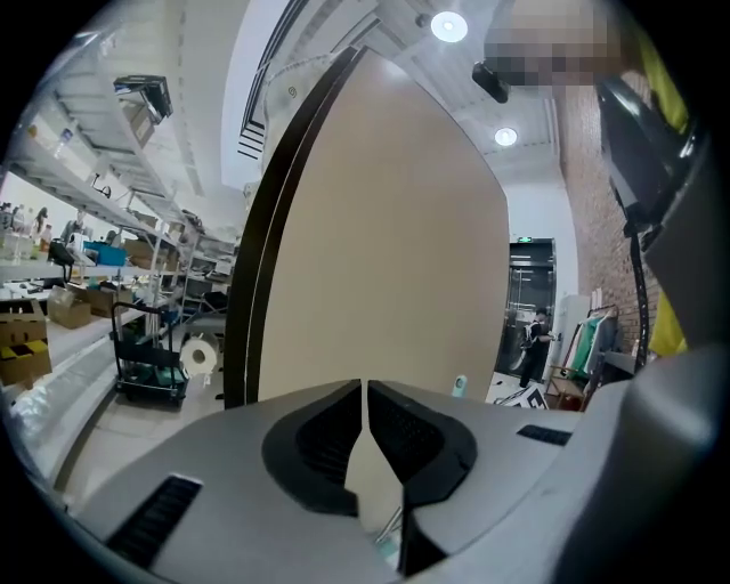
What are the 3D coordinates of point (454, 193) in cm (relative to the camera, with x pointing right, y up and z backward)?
(23.3, 25.9, -38.8)

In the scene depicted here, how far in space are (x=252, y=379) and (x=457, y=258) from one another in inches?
18.60

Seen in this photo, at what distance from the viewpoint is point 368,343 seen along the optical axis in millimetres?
267

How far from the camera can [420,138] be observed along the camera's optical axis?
315 millimetres

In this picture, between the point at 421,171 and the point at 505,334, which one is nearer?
the point at 421,171

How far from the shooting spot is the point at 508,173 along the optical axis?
3.642 meters

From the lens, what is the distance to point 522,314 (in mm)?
3468

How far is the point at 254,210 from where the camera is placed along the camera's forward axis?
18.7 centimetres

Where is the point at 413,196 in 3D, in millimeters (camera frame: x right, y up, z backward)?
(93, 185, -304)

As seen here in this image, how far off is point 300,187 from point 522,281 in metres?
5.334

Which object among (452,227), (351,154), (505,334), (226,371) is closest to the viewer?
(226,371)

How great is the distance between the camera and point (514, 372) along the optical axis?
3.346 meters

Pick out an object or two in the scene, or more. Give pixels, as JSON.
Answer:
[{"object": "cart", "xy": [149, 366]}]

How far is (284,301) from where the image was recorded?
197 mm

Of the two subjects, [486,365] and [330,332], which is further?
[486,365]

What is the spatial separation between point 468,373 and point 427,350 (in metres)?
0.278

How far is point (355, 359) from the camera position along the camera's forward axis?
25.5 centimetres

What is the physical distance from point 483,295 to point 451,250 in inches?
9.57
